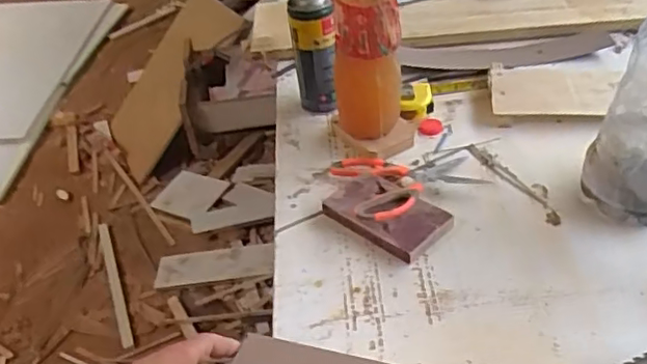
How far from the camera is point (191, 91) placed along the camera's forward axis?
5.317 feet

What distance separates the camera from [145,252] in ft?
6.163

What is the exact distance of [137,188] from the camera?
2060 millimetres

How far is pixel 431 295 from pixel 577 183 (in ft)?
0.817

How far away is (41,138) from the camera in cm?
249.0

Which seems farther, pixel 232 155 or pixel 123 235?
pixel 232 155

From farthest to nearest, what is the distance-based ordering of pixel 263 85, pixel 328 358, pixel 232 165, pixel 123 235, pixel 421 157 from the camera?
pixel 232 165 > pixel 123 235 > pixel 263 85 > pixel 421 157 > pixel 328 358

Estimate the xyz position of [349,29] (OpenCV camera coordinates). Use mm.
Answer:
(31, -177, 754)

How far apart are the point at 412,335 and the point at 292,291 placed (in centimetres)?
13.9

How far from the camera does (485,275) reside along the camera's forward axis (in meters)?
0.658

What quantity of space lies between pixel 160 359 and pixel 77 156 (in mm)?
1962

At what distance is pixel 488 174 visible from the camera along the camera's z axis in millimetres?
791

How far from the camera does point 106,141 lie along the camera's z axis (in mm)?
2279

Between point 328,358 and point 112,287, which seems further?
point 112,287

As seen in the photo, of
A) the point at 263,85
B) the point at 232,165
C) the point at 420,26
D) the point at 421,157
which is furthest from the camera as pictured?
the point at 232,165

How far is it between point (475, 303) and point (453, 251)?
8.0 centimetres

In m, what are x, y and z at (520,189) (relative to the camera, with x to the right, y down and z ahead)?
(0.245, 0.009, 0.772)

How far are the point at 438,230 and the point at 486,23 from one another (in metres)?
0.498

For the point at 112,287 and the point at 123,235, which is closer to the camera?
the point at 112,287

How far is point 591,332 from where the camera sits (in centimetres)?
59.2

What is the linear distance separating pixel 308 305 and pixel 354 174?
0.685ft

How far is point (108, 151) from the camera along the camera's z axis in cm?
220.2

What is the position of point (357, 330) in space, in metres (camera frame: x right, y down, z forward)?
(0.035, 0.149, 0.627)
